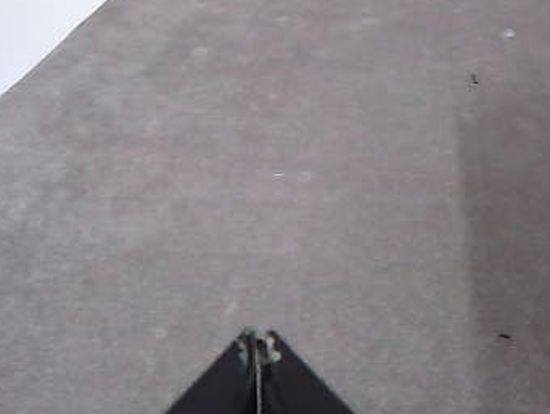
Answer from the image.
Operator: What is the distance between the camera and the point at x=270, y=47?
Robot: about 59.5 centimetres
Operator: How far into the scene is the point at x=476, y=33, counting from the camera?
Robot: about 56.9 centimetres
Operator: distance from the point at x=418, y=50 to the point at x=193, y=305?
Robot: about 31.2 centimetres
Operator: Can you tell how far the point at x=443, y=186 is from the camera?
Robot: about 39.2 centimetres
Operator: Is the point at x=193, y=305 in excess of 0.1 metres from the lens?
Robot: yes
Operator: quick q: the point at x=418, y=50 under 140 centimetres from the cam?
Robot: yes
